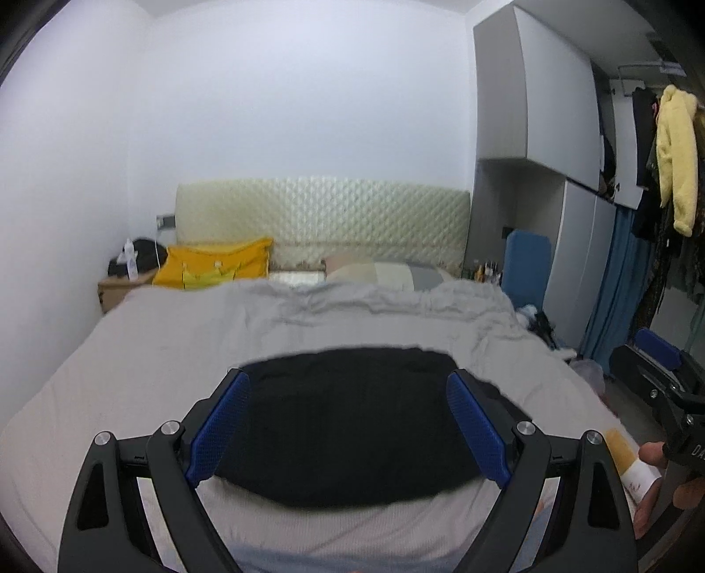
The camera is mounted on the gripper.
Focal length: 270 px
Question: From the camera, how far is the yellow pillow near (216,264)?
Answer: 1.28 m

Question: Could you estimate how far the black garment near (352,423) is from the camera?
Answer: 0.42 m

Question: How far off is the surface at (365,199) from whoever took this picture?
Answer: 1.43 m

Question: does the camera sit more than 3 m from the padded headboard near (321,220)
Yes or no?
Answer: no

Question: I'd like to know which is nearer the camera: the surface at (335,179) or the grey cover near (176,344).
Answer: the grey cover near (176,344)

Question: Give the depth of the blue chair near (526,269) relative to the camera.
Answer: 1.22 m

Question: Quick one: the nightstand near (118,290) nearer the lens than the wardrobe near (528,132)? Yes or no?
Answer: no

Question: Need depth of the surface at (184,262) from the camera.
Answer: 1.24 m

